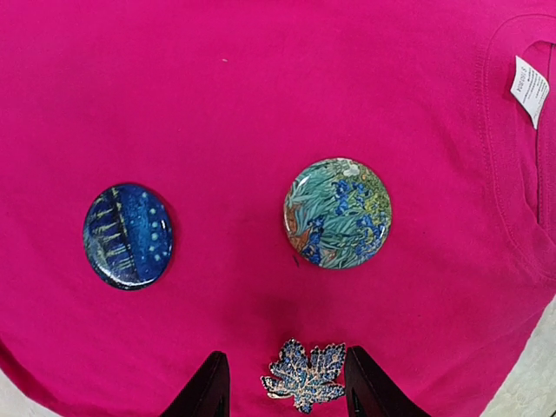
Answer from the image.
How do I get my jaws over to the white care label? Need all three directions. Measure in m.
0.134 m to the right, then 0.097 m up, then 0.068 m forward
